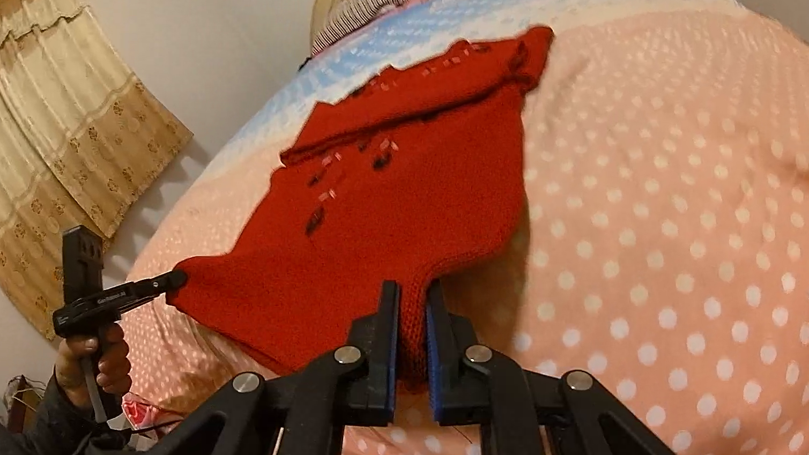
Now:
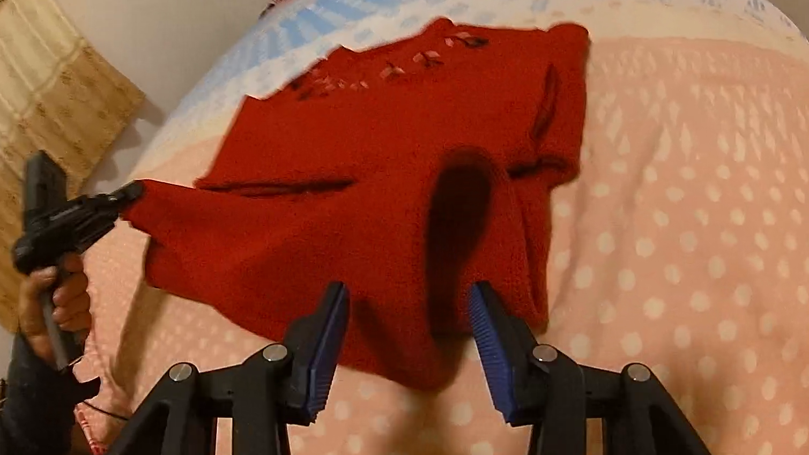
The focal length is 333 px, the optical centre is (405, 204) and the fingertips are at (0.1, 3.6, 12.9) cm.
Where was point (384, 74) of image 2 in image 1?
[424, 74]
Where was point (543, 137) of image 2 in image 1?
[517, 70]
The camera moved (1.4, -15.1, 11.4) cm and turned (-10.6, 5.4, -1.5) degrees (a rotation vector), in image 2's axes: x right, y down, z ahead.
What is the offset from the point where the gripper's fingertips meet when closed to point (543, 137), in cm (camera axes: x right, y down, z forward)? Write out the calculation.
Match in image 1: (517, 70)
Lens distortion: too large to triangulate
Depth ≈ 16.9 cm
Right of the camera ≈ 7.6 cm
Down from the camera ≈ -3.7 cm
From the fingertips = (right, down, depth) − fingertips = (7.6, -3.7, 16.9) − (0.1, 3.6, 12.9) = (7.5, -7.3, 4.0) cm
Between the fingers? no
